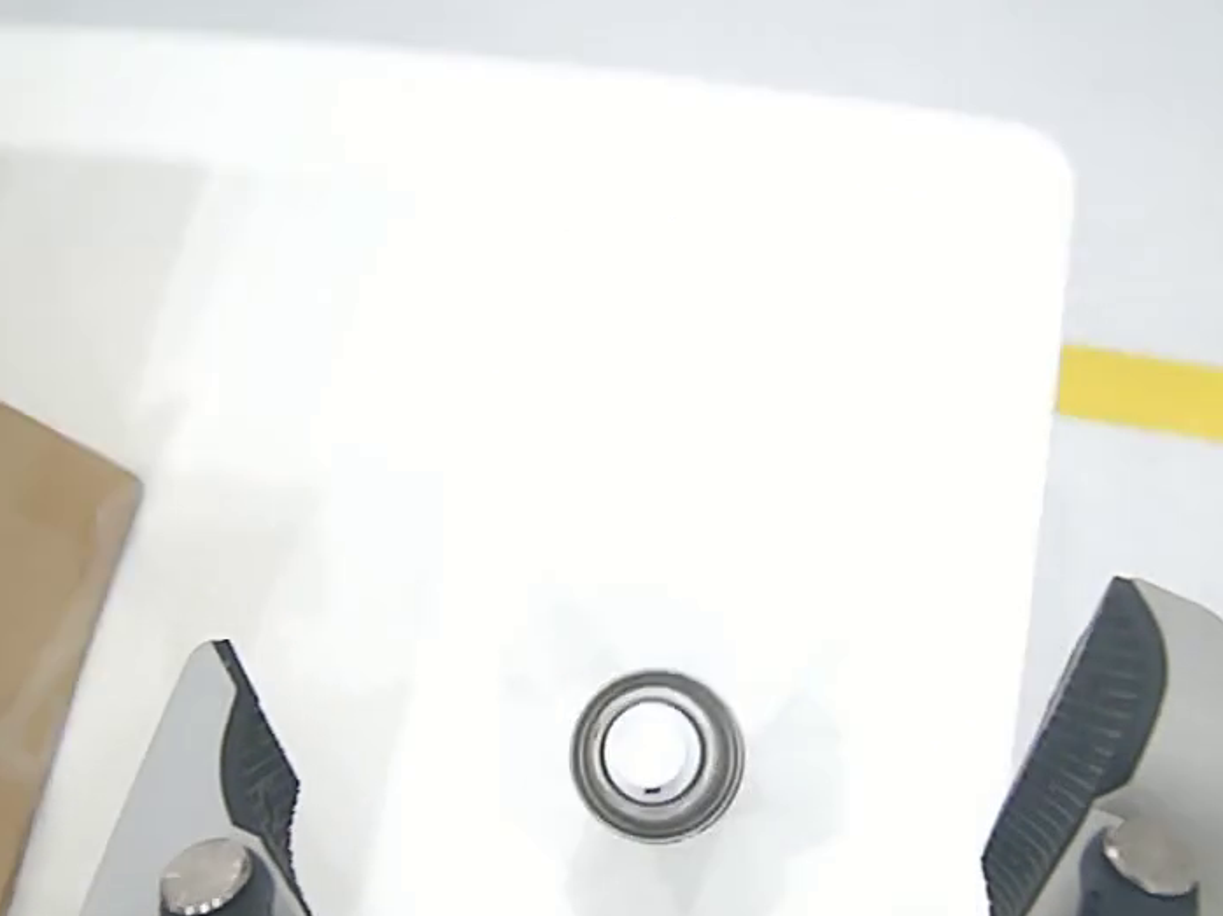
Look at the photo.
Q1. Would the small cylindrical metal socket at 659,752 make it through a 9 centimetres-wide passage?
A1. Yes

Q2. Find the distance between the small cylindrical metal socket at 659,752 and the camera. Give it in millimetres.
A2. 197

